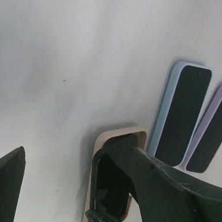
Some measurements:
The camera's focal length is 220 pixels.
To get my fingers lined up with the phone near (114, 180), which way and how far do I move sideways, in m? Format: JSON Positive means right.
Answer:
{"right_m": 0.04}
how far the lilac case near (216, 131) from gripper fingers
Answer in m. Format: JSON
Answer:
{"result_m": 0.31}
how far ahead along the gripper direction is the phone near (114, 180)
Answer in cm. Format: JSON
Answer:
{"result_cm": 3}
